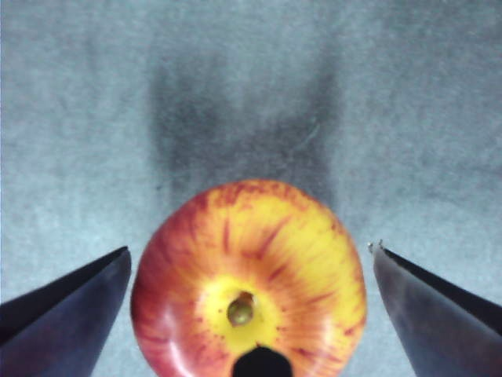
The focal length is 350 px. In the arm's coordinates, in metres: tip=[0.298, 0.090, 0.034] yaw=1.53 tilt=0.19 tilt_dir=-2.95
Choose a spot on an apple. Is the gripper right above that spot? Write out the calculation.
Apple: at (249, 275)
Spot straight below the gripper: (256, 255)
Error right in the image ≈ 0.000 m
Error up in the image ≈ 0.009 m, after correcting for the viewing angle (in raw pixels, the point is below the landing spot)
Image right, in the arm's axes = (cos(yaw), sin(yaw)) = (cos(1.53), sin(1.53)) = (0.041, 0.999)
Image up, in the arm's axes = (-sin(yaw), cos(yaw)) = (-0.999, 0.041)
Move = error right · image right + error up · image up = 0.000 · (0.041, 0.999) + 0.009 · (-0.999, 0.041) = (-0.009, 0.000) m
Target = tip + move = (0.298, 0.090) + (-0.009, 0.000) = (0.289, 0.090) m
Distance to move = √((-0.009)² + 0.000²) = 0.009 m
Lined up (within 0.02 m)? 0.009 < 0.02, so yes
